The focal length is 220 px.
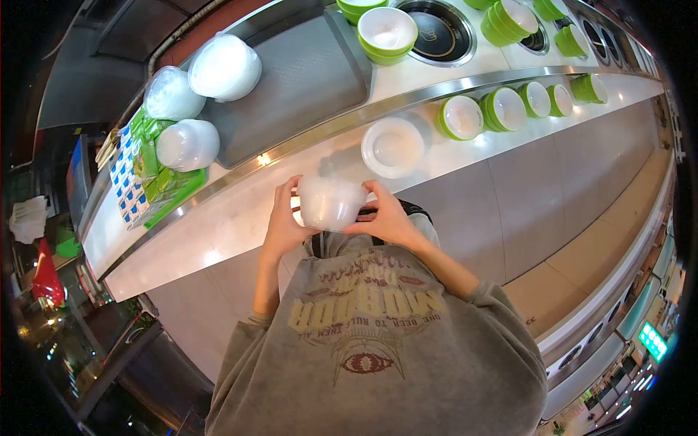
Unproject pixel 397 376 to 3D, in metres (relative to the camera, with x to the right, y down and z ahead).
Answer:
(0.049, 0.171, 0.186)

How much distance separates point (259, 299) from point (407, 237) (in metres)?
0.297

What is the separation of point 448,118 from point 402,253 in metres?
0.364

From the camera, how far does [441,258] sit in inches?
14.89

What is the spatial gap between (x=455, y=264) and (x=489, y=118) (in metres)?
0.372

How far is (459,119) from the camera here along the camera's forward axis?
19.12 inches

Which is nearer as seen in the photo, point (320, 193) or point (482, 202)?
point (320, 193)

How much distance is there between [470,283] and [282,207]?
38.5 cm

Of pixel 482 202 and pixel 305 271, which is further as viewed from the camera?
pixel 482 202

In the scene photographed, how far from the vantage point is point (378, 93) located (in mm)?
417

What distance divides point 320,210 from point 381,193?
0.115 metres

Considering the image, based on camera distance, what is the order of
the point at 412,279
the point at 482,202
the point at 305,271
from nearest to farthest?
1. the point at 412,279
2. the point at 305,271
3. the point at 482,202

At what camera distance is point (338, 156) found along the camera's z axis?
1.941 ft

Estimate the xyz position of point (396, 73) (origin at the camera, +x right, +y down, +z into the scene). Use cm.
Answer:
(10.0, -30.4, 40.5)

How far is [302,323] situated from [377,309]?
0.391ft

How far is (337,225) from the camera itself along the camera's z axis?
1.357ft

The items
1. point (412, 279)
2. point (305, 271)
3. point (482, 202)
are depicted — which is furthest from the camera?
point (482, 202)

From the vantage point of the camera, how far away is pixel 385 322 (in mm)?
280

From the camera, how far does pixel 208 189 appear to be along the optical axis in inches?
25.36

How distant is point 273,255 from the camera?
0.382 m

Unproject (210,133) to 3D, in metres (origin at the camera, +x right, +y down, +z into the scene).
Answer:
(-0.299, -0.171, 0.387)

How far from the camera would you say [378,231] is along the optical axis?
1.307 feet
